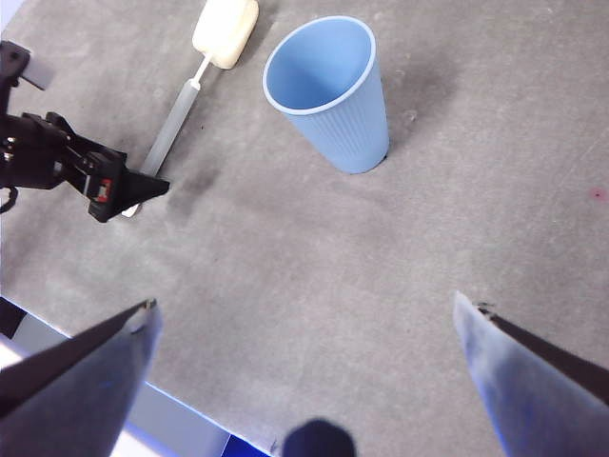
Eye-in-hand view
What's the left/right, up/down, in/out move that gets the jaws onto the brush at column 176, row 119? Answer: The move is 150mm to the left, 11mm up and 375mm forward.
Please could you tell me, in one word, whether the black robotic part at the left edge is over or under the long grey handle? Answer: Over
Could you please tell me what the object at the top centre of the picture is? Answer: A blue cup
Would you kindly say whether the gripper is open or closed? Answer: It is open
